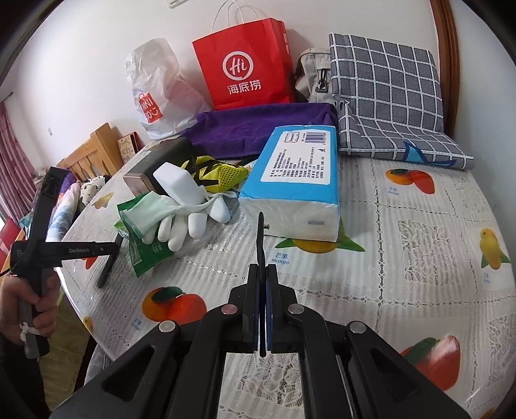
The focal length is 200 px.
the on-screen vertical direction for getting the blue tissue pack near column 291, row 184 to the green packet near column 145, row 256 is down
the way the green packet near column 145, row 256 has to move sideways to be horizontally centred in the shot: right.
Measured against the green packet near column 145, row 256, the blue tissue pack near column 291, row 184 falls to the right in the image.
